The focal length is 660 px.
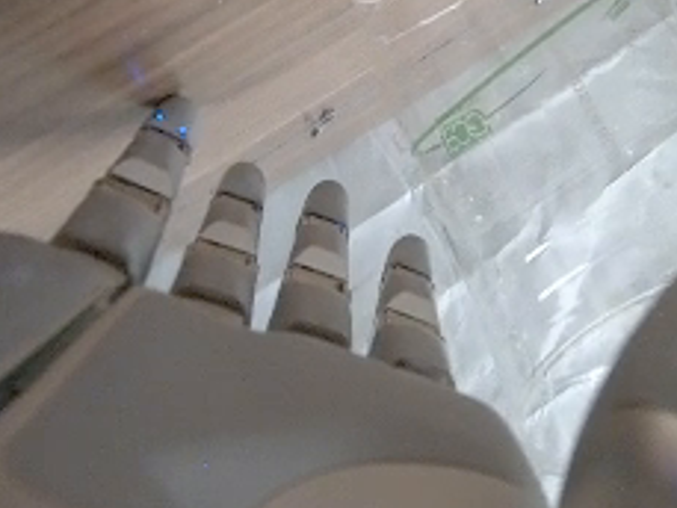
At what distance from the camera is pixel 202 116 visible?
0.229 metres

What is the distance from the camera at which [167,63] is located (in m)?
0.161

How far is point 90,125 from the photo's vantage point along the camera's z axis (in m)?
0.172

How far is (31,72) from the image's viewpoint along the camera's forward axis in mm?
125

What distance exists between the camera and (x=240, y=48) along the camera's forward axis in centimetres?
18.2
